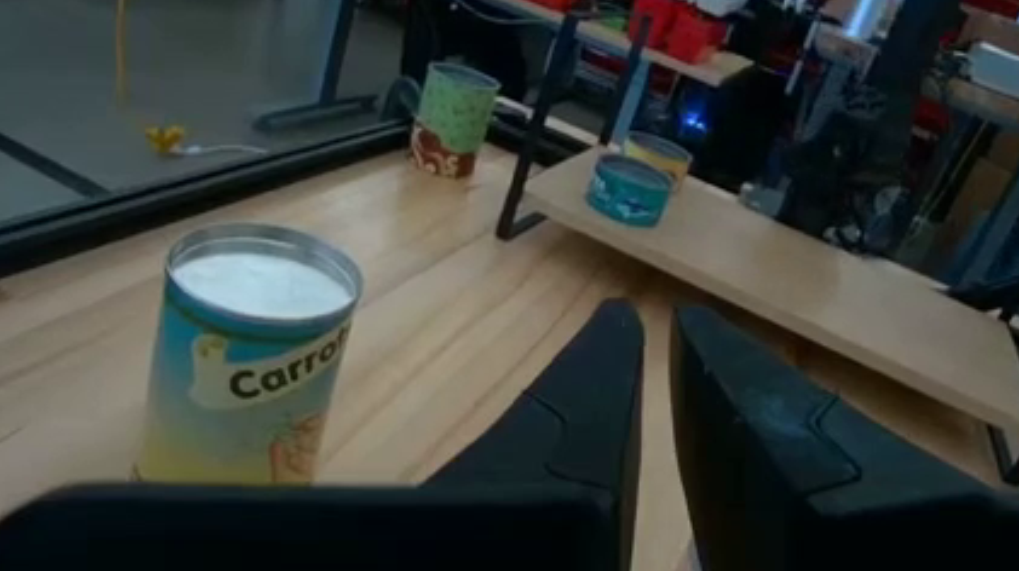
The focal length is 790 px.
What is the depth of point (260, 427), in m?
0.273
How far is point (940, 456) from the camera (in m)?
0.522
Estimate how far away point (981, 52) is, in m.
2.117
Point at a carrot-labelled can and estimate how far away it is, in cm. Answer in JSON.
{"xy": [255, 359], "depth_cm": 26.1}
